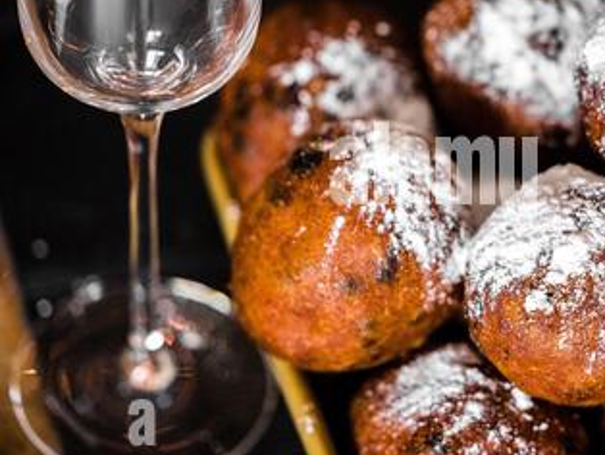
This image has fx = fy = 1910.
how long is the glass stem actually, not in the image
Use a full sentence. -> Measured along its longest side, the glass stem is about 76mm.
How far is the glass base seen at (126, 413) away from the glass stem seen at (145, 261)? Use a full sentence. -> In the real scene, the glass base seen at (126, 413) and the glass stem seen at (145, 261) are separated by 59mm, point to point.
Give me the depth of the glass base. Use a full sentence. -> From the lens, the glass base is about 515mm away.
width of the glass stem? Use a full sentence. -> The glass stem is roughly 8mm across.
